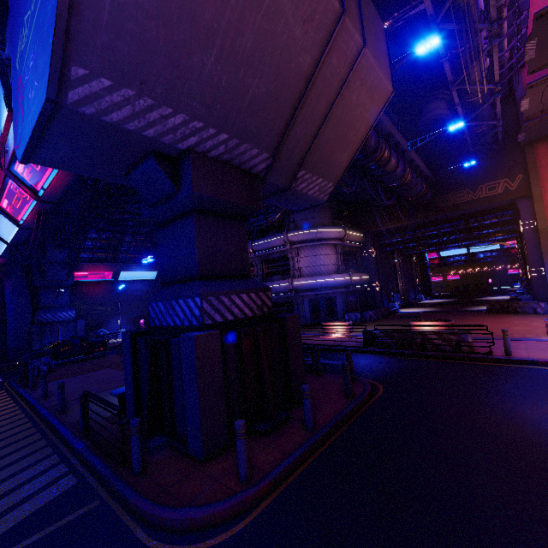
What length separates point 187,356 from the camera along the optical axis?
20.3ft

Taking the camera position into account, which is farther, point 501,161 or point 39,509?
point 501,161

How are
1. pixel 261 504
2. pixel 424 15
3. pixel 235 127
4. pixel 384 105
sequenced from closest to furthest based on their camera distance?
pixel 261 504 < pixel 235 127 < pixel 384 105 < pixel 424 15

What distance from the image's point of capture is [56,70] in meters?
4.82

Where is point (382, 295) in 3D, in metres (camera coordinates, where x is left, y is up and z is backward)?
(-12.56, -2.53, -31.77)

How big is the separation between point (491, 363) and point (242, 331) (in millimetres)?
10442

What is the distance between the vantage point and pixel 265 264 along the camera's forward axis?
30.2m

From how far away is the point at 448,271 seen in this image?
223ft

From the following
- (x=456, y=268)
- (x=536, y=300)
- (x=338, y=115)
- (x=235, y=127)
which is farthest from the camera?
(x=456, y=268)

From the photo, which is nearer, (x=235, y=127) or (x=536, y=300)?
(x=235, y=127)

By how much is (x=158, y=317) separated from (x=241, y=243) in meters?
3.41

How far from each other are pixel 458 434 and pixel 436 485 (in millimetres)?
2039

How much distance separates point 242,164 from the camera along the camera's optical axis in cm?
855

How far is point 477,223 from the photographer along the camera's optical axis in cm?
2686

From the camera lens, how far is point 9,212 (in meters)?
14.2

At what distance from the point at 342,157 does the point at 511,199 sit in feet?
67.2

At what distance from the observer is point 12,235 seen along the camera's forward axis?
16.7m

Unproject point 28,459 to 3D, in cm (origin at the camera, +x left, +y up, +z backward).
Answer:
(636, -480, -710)

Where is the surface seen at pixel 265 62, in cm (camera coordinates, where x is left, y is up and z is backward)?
(23, 540, -702)

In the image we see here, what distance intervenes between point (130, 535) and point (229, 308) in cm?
467

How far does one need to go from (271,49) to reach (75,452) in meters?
11.5

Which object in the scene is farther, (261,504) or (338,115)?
(338,115)

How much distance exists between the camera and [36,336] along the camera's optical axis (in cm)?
2400
